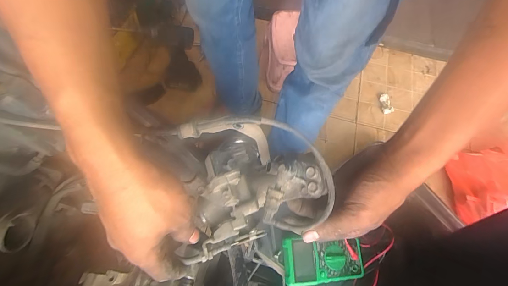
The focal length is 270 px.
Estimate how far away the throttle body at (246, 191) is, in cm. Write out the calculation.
Edges: (200, 194), (334, 194)
Physical span ≈ 14.1 cm
Span in the image = 334 - 200 = 134 px
Depth = focal length · physical span / span in the image = 270 · 14.1 / 134 = 28.4 cm
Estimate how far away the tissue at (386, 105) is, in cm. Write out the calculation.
Edges: (381, 93), (389, 113)
Physical span ≈ 7.9 cm
Span in the image = √((389 - 381)² + (113 - 93)²) = 22 px
Depth = focal length · physical span / span in the image = 270 · 7.9 / 22 = 97.0 cm
